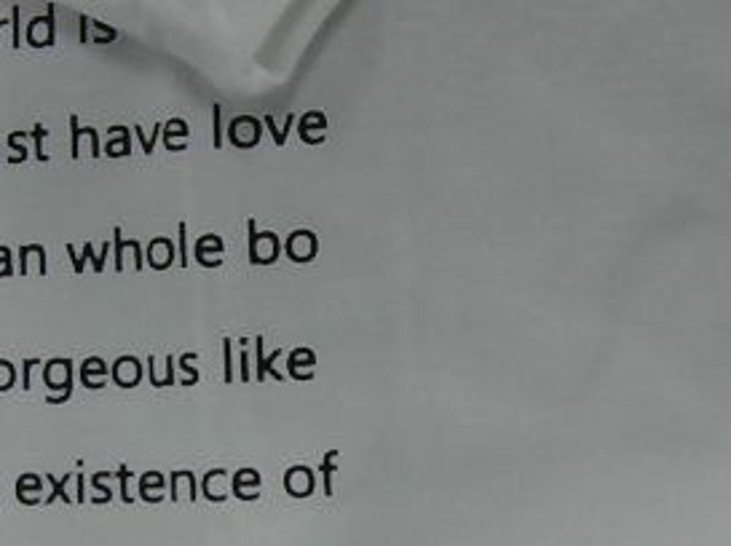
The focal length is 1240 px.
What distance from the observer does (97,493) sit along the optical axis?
24.0 centimetres

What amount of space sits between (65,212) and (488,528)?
0.332ft

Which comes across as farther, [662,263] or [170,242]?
[170,242]

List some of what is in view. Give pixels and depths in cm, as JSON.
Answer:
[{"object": "shirt", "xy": [635, 392], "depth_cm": 21.9}]

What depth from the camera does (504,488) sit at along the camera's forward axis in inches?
8.75

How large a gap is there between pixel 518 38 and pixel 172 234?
75 mm

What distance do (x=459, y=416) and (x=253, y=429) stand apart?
1.54 inches

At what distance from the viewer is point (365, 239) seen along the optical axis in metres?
0.232

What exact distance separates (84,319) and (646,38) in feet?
0.387

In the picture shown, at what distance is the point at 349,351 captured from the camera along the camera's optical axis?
0.231 m

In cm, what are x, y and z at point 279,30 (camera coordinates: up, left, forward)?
(4.6, 1.6, 24.1)

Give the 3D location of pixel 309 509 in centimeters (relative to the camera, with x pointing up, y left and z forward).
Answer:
(-4.4, 1.0, 23.0)

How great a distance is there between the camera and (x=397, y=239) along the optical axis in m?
0.231

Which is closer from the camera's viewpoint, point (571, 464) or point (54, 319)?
point (571, 464)

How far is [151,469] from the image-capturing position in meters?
0.238

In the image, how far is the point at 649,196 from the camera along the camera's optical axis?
0.726 ft

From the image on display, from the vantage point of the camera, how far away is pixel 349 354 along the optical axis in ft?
0.757
